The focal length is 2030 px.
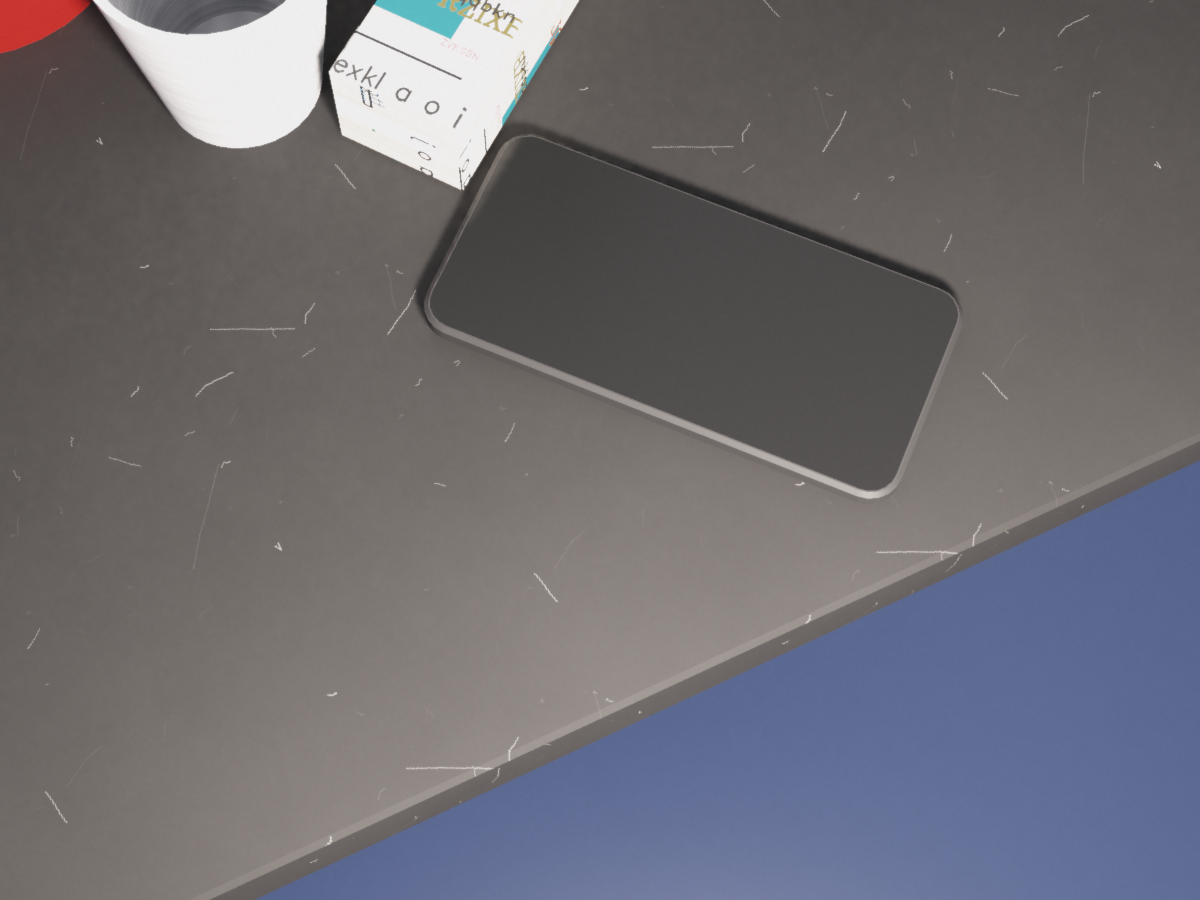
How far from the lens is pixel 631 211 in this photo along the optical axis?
0.654 meters

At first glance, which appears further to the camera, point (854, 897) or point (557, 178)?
point (854, 897)

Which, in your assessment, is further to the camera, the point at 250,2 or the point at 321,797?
the point at 250,2

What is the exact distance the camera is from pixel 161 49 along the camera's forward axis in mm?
600

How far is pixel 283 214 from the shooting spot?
661 millimetres

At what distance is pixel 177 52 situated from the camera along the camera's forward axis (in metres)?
0.599

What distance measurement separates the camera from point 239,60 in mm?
607

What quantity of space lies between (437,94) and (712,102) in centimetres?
10.0

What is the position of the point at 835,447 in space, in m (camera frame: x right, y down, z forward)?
(0.073, -0.001, 0.624)

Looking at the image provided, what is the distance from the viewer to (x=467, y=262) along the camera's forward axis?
64.6 cm

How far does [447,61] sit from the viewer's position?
636mm

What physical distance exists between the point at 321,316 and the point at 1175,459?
0.906 ft

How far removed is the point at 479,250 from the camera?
25.51 inches

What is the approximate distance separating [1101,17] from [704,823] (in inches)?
29.82

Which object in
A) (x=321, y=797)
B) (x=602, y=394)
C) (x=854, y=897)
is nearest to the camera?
(x=321, y=797)

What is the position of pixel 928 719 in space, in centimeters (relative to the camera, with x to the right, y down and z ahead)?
(22.0, 18.1, 136.0)

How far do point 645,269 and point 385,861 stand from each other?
76.5 centimetres
